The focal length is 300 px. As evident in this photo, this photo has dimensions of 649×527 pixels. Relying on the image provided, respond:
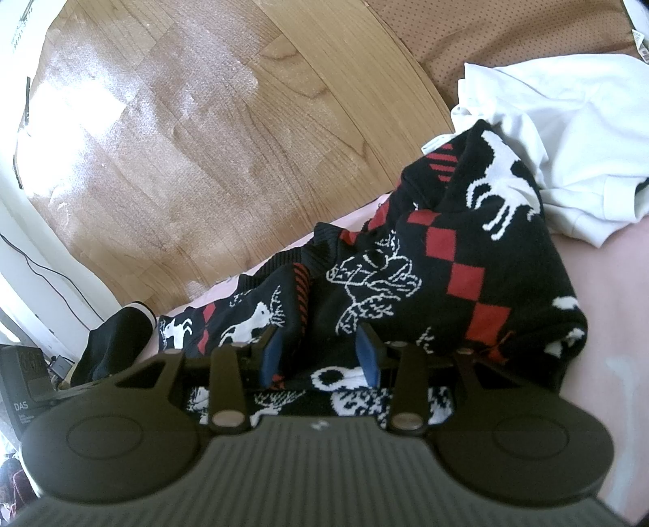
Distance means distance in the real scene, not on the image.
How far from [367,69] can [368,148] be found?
3.92 inches

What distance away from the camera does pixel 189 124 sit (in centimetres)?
34.3

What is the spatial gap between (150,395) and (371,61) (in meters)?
0.357

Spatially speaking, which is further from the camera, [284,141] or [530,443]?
[284,141]

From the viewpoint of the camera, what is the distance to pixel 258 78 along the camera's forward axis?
30.2 cm

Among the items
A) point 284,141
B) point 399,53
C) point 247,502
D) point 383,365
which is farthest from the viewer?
point 284,141

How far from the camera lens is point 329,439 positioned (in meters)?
0.054

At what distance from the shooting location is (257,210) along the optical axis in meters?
0.419

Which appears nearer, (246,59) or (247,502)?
(247,502)

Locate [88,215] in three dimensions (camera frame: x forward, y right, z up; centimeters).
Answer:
(43.2, -45.9, 12.5)

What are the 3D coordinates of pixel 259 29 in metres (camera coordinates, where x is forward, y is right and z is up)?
(0.261, -0.082, 0.302)

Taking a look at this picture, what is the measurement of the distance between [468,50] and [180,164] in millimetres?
408

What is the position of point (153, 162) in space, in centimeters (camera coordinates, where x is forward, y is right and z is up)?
(37.7, -26.5, 18.0)

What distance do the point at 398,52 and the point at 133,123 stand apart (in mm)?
379

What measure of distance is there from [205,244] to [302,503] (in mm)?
472

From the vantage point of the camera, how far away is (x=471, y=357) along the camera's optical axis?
84 millimetres

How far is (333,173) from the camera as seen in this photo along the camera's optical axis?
37.0 centimetres

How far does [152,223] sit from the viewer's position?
0.437 m

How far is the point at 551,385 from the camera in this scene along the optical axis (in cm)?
8.6

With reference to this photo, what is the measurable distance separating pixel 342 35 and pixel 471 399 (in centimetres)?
36.0

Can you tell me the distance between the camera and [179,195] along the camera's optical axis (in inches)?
16.09

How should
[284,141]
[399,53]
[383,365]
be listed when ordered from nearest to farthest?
[383,365]
[399,53]
[284,141]

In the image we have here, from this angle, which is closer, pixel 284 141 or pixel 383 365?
pixel 383 365
